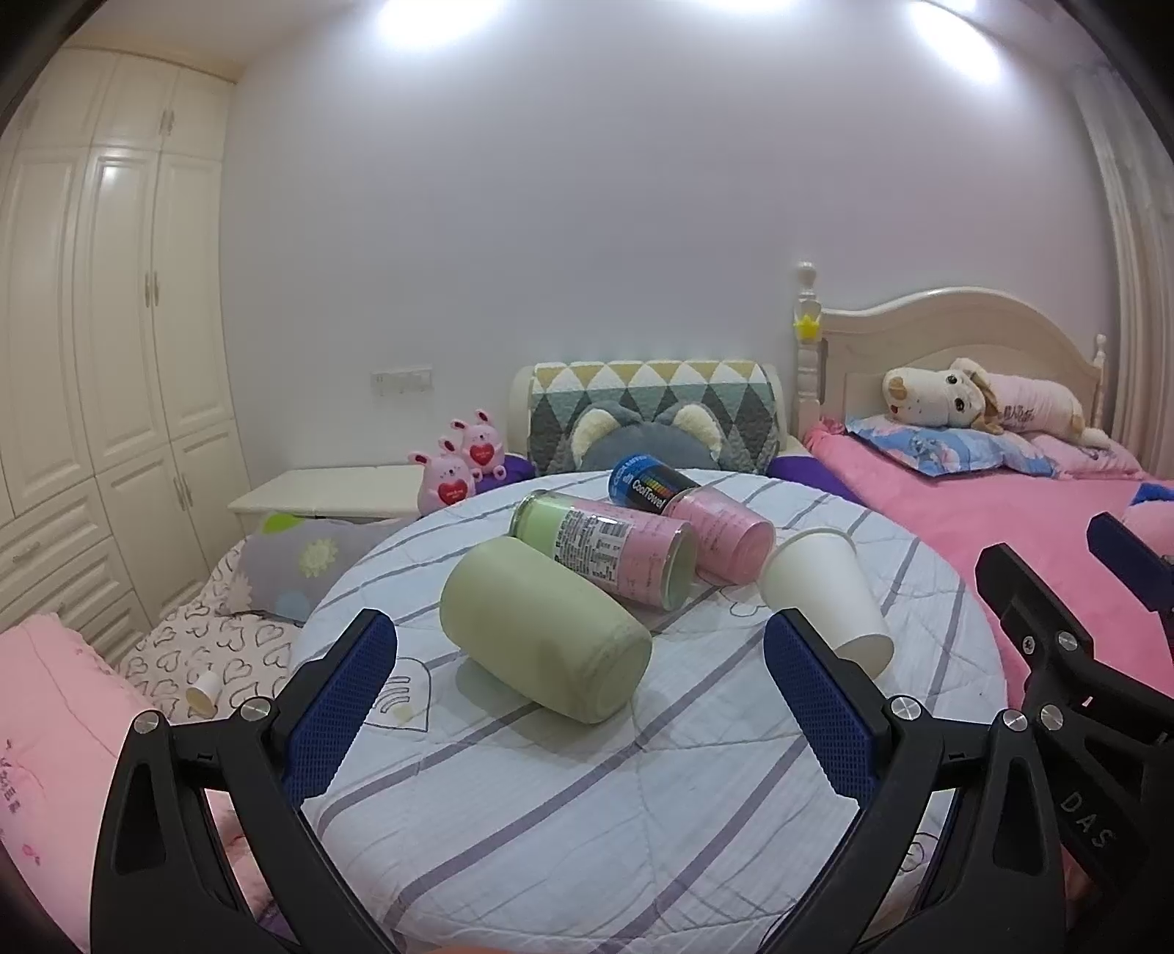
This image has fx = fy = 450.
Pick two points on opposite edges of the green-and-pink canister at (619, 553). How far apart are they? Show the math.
Actual size ≈ 14.3 cm
Edge pixels: (509, 527), (695, 571)
Size in the image = √((695 − 509)² + (571 − 527)²) = 191 px
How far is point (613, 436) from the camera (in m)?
1.058
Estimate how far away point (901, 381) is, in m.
0.985
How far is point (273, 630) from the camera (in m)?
0.893
